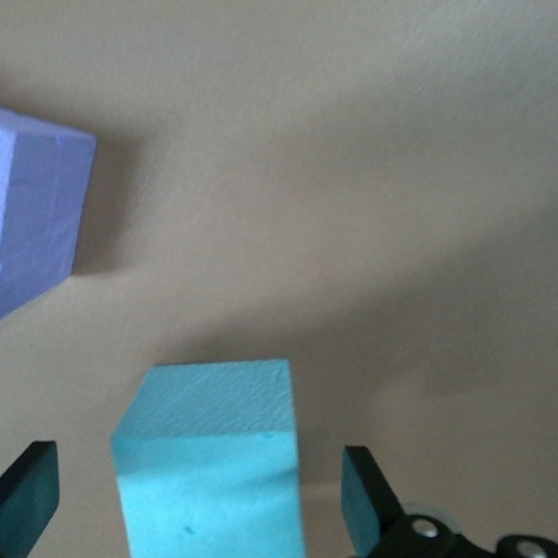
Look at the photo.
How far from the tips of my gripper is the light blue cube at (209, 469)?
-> 0.015 meters
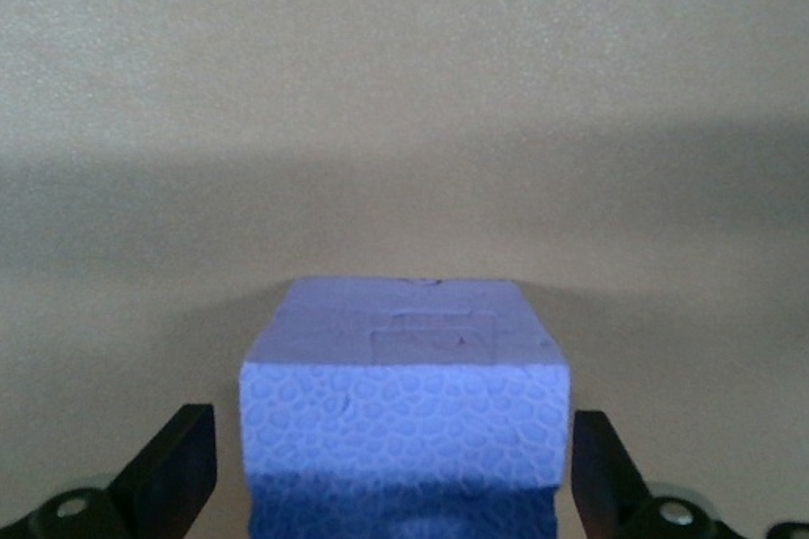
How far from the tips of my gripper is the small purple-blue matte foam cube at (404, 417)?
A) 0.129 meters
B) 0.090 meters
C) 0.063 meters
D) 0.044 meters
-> C
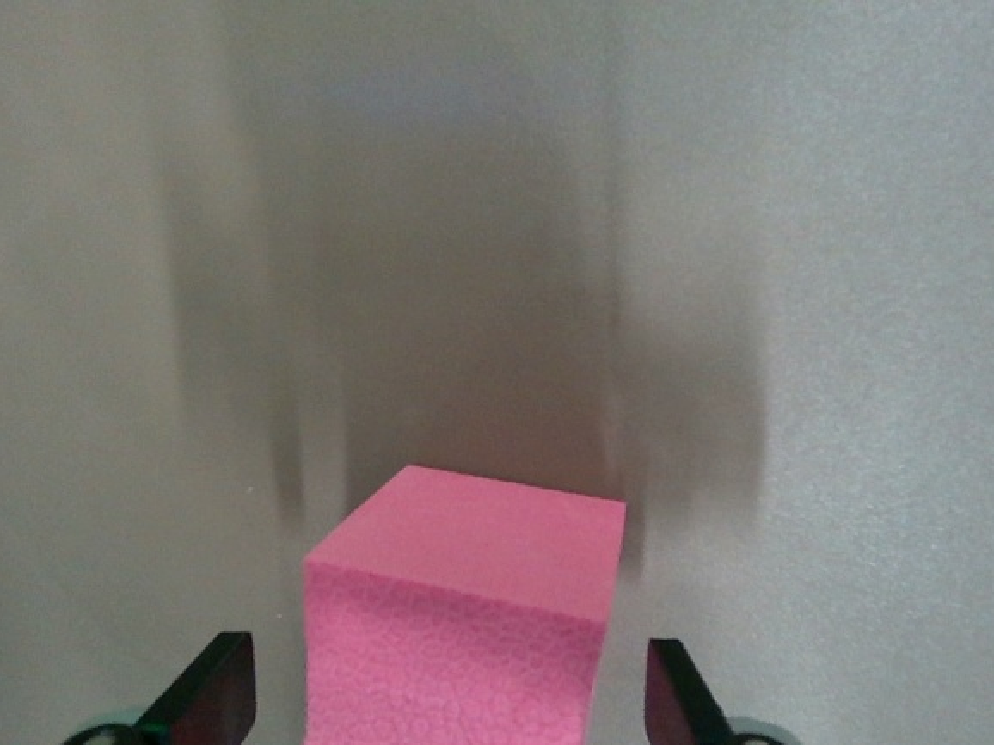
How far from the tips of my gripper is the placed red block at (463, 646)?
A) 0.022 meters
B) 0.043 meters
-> B
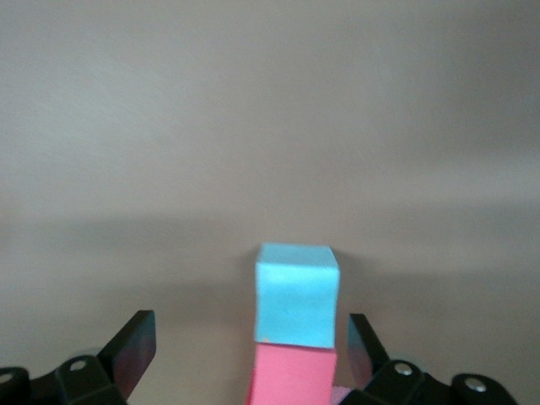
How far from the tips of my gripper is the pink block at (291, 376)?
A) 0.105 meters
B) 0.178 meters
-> A
